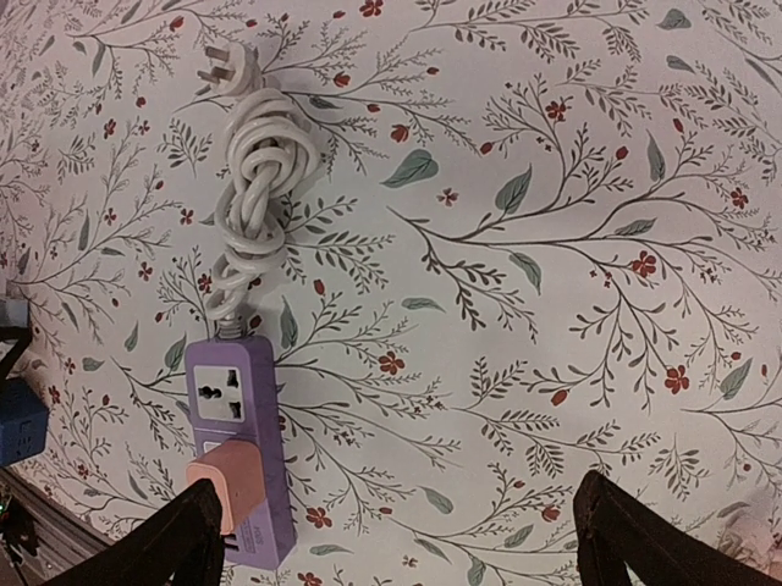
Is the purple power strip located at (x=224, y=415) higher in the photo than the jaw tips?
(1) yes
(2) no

(1) yes

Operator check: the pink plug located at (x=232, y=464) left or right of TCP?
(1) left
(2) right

(1) left

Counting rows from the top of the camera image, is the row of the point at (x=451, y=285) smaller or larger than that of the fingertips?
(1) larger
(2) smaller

(2) smaller

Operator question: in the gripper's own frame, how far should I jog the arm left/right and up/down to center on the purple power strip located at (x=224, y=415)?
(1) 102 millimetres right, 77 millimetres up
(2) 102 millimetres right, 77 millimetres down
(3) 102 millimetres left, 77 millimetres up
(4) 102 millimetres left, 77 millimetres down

(4) 102 millimetres left, 77 millimetres down

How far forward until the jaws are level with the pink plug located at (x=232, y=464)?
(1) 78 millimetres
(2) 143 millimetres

(1) 78 millimetres

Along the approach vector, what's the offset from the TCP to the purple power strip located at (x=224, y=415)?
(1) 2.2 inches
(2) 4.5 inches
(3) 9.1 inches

(2) 4.5 inches

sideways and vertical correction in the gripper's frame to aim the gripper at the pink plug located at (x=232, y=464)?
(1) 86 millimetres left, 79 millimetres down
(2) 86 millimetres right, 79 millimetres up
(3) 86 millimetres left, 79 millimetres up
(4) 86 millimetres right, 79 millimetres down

(1) 86 millimetres left, 79 millimetres down

